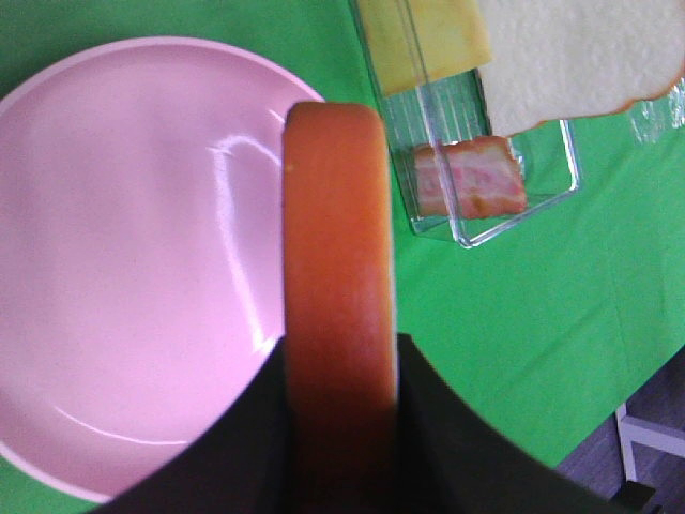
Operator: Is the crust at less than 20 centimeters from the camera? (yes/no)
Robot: No.
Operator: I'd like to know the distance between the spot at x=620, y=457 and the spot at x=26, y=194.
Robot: ~235.2 centimeters.
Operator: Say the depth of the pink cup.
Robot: Not in frame.
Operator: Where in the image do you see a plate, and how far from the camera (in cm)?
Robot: x=130, y=214, 24.4 centimeters
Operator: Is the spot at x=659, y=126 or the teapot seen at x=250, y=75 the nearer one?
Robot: Teapot not found.
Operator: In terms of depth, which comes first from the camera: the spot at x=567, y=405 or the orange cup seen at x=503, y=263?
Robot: Not visible.
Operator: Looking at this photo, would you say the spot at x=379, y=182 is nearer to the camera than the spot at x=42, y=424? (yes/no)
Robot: Yes.
